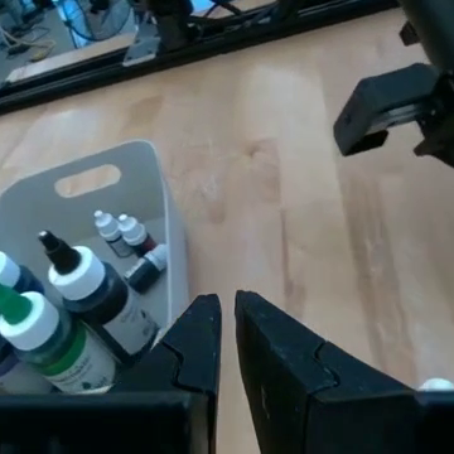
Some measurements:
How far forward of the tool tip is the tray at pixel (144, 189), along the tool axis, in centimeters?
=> About 23.5 centimeters, forward only.
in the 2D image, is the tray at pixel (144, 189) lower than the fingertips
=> No.
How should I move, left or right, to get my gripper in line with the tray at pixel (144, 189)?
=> My answer: left.
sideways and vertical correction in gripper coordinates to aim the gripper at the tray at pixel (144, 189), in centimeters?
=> Move 4.4 centimeters to the left and 2.8 centimeters down.
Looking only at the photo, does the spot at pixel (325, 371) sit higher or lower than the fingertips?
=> The spot at pixel (325, 371) is lower in the photo.
